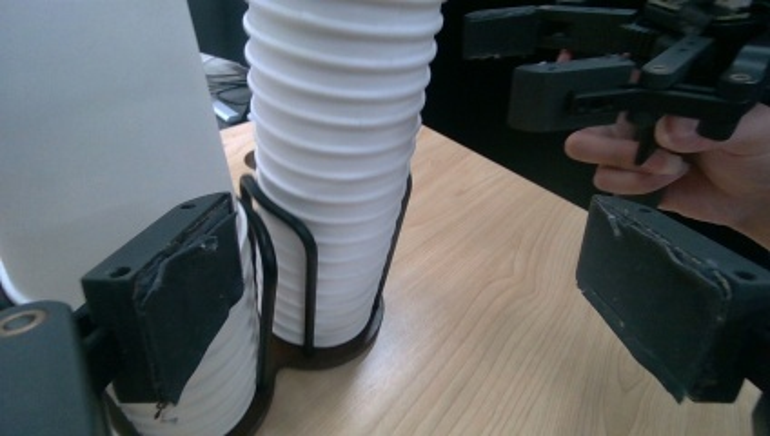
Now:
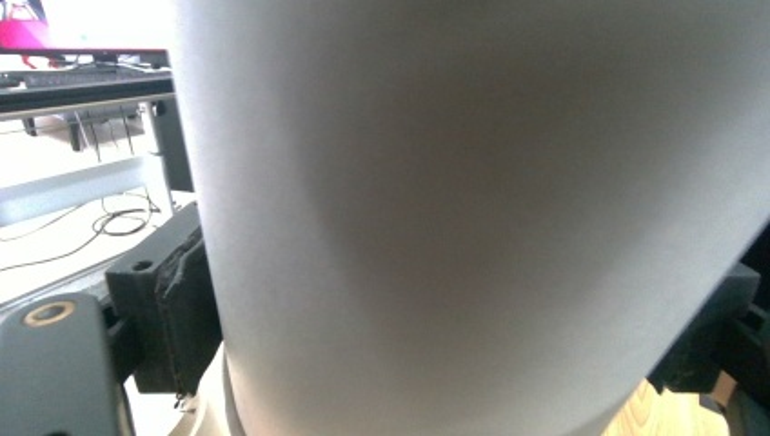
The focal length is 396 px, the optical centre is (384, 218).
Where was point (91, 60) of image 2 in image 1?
out of view
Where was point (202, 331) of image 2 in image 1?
on the gripper
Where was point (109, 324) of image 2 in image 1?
on the gripper
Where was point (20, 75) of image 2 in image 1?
out of view
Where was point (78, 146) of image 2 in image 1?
out of view
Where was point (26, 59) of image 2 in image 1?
out of view
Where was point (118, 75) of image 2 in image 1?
out of view
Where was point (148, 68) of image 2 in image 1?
out of view
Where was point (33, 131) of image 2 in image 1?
out of view
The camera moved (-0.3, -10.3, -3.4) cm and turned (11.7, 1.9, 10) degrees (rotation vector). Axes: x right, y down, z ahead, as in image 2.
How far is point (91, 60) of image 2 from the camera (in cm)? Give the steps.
In image 1: out of view, so can't triangulate
Estimated depth ≈ 141.7 cm
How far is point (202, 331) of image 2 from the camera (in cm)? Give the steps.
In image 1: it moves with the camera, so can't triangulate
Estimated depth ≈ 7.7 cm
